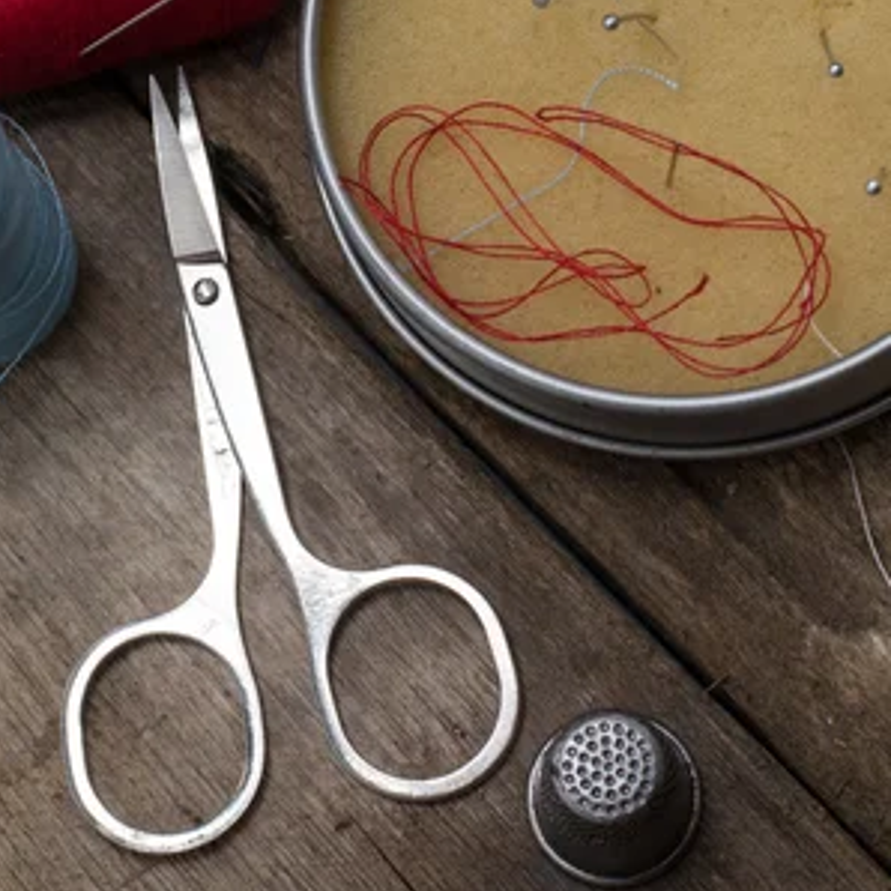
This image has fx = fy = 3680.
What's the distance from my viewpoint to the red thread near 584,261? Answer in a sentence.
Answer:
Along the camera's viewing axis, the red thread near 584,261 is 16.3 in out.
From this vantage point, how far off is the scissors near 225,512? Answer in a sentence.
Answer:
The depth of the scissors near 225,512 is 16.5 in.
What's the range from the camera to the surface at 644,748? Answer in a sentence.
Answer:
From where the picture was taken, the surface at 644,748 is about 15.7 in away.
